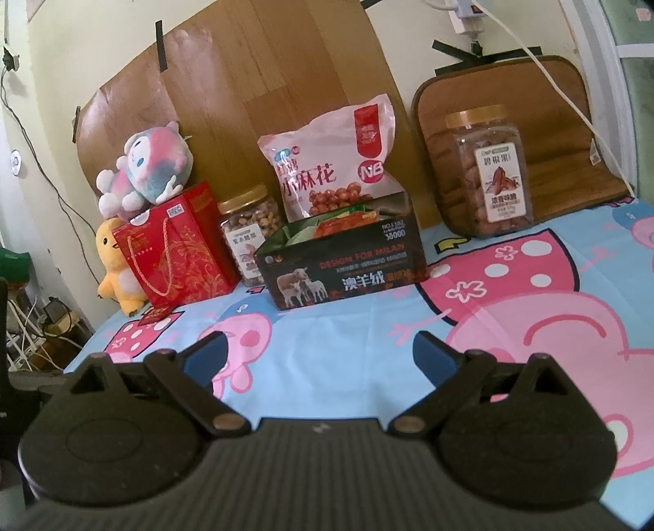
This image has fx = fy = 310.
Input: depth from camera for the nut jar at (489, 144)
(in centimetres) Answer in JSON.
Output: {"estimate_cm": 31.0}
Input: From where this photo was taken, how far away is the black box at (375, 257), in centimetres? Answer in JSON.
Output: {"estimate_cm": 33.8}
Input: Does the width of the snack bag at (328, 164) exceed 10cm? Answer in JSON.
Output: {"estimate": true}
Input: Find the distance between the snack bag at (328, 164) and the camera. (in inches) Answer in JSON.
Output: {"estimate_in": 18.1}
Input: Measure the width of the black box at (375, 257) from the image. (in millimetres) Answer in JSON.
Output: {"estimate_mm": 197}
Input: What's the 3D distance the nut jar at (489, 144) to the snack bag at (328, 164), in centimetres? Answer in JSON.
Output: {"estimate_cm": 24.5}
